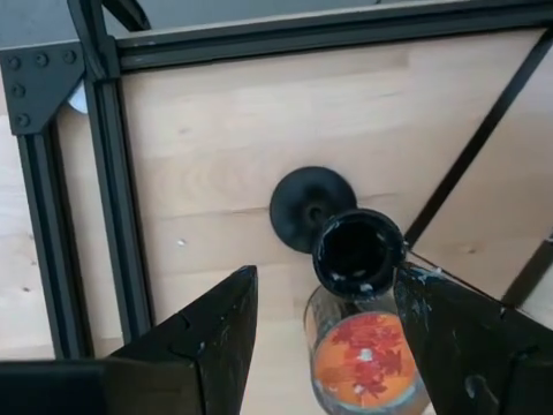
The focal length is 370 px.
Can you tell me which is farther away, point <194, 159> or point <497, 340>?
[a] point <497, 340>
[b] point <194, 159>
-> [b] point <194, 159>
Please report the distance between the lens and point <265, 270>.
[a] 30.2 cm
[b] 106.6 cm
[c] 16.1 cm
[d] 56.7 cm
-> [a] 30.2 cm
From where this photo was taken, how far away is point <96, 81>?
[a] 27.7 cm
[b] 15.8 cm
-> [a] 27.7 cm
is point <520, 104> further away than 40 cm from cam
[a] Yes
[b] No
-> [b] No
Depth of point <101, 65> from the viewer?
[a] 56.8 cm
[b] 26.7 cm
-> [b] 26.7 cm
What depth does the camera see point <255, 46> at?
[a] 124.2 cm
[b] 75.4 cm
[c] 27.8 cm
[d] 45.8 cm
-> [c] 27.8 cm
